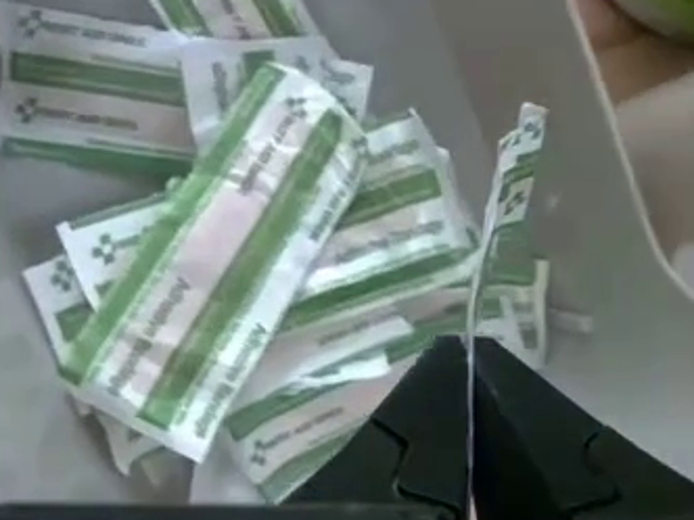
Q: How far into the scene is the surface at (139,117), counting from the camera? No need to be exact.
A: It's roughly 7 inches from the lens.
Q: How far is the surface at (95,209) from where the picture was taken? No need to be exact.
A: Its depth is about 7 inches.
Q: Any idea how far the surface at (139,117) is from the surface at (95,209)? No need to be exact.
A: Best guess: 1 inch.
